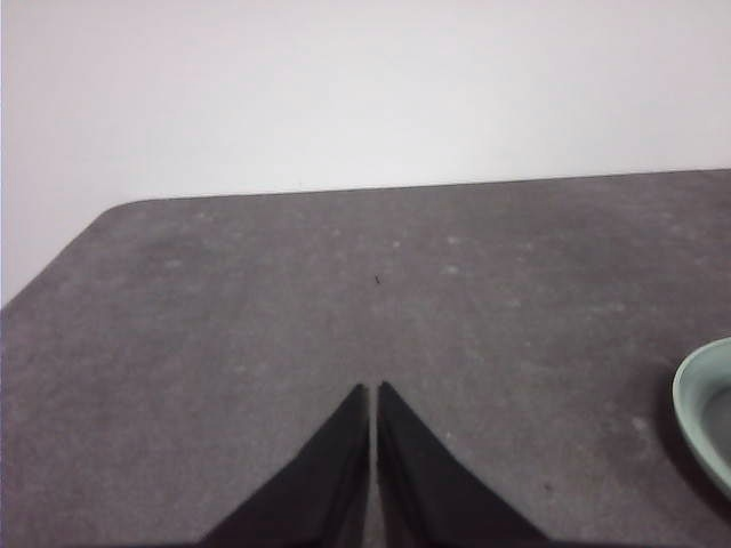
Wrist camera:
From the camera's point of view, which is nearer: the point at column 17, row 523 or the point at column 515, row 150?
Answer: the point at column 17, row 523
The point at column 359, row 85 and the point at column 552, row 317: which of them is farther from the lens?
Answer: It would be the point at column 359, row 85.
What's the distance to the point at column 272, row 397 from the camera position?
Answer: 35.5 centimetres.
